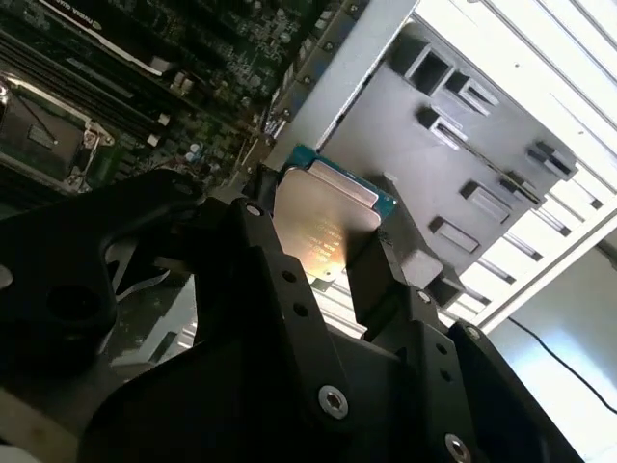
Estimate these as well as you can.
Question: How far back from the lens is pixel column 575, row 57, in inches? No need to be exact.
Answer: 13

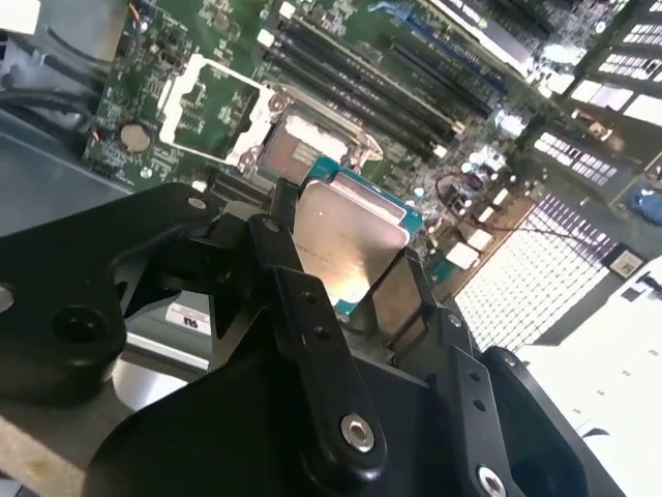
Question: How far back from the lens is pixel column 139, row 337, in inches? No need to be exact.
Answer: 8

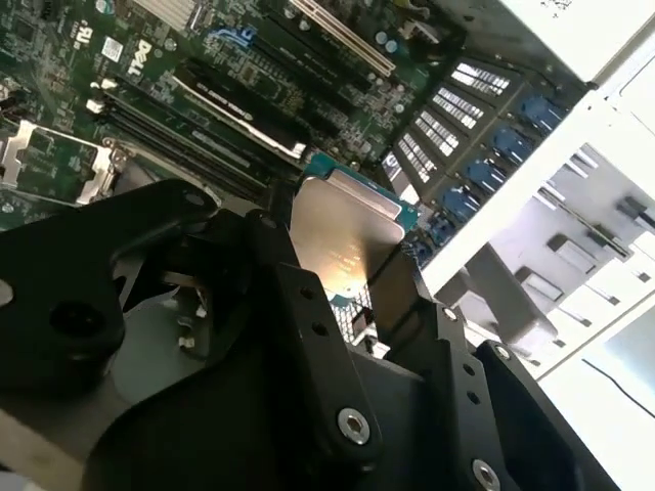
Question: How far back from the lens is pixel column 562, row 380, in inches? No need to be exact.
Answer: 21

